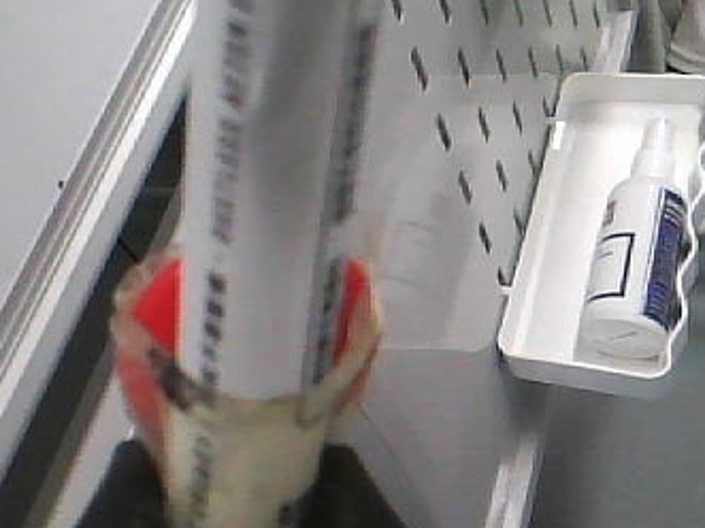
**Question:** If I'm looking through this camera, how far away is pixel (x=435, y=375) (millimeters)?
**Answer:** 486

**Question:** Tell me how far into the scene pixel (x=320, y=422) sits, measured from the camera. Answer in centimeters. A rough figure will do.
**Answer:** 10

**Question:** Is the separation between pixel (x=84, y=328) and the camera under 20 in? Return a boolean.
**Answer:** true

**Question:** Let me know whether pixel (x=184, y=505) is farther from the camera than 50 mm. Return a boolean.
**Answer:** true

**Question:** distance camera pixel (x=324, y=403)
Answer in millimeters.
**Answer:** 103

